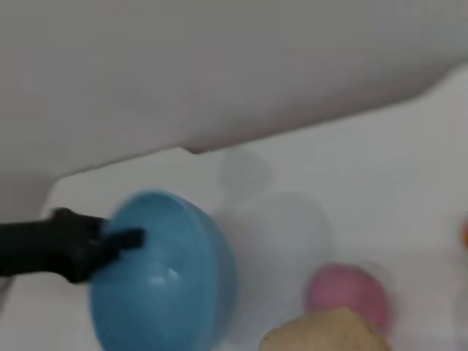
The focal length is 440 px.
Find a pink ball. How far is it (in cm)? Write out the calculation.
Position in the image: (338, 285)
Opposite edges: (310, 282), (389, 304)
Size in pixels = sqrt((389 - 310)**2 + (304 - 282)**2) = 82 px
Real size ~ 6.6 cm
Depth = focal length * real size / size in pixels = 440 * 6.6 / 82 = 35.4 cm
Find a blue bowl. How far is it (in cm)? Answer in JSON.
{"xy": [164, 297], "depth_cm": 42.4}
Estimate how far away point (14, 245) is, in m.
0.359
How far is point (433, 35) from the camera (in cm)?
38.8
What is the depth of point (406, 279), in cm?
35.0
